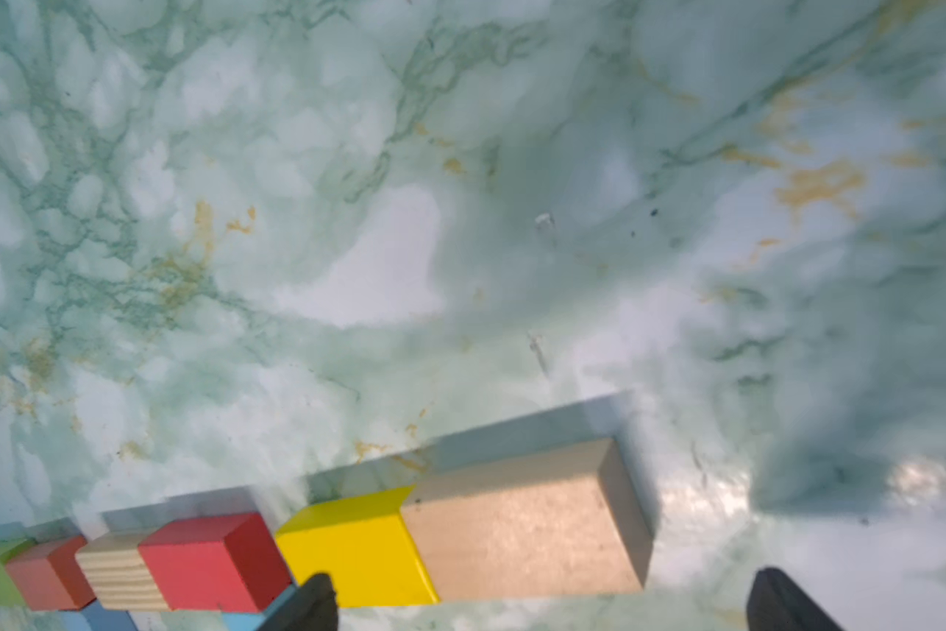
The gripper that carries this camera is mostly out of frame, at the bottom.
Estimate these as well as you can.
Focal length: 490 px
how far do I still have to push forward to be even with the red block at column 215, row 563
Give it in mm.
about 55 millimeters
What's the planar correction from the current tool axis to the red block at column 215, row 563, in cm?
left 11.0 centimeters and down 5.9 centimeters
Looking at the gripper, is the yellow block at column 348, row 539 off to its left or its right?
left
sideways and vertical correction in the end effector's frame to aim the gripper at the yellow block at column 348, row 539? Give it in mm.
left 52 millimeters and down 26 millimeters
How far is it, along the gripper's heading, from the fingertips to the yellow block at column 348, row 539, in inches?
about 1.4 inches
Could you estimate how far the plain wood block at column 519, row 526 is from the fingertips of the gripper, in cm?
about 2.0 centimeters
